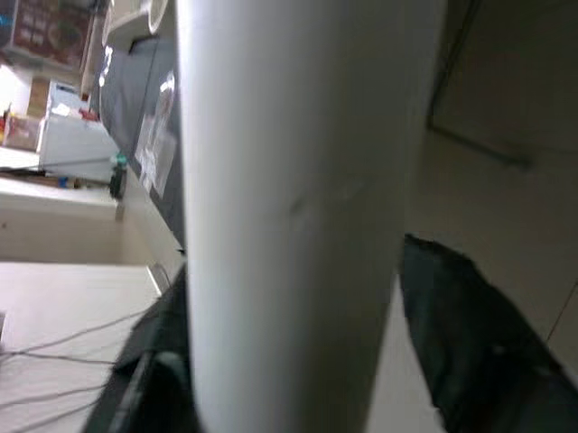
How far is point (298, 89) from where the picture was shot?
0.057 meters

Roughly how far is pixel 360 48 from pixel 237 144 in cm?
2.4

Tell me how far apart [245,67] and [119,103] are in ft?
2.180

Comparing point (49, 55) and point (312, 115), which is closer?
point (312, 115)

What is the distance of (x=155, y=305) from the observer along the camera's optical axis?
0.074 meters

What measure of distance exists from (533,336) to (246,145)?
63 mm

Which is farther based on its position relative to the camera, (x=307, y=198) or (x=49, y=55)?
(x=49, y=55)

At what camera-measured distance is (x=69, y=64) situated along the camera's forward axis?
1.164m

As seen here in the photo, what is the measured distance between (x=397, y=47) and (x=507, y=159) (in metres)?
0.842

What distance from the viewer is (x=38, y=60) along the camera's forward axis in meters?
1.131

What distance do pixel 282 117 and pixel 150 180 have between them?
1.358 feet

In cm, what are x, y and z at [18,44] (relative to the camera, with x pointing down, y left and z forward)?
(-50.4, 80.3, 108.7)

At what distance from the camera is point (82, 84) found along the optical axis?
3.885 feet

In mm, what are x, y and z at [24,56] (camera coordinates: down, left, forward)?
(-483, 807, 1117)

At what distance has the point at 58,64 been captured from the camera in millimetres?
1152

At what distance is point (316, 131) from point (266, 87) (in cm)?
1.0

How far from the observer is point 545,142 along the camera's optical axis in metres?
0.739

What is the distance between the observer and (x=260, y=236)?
61mm

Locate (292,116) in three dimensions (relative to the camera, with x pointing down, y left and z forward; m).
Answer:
(-0.016, 0.000, 0.058)

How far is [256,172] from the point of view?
0.061m

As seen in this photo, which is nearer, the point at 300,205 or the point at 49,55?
the point at 300,205
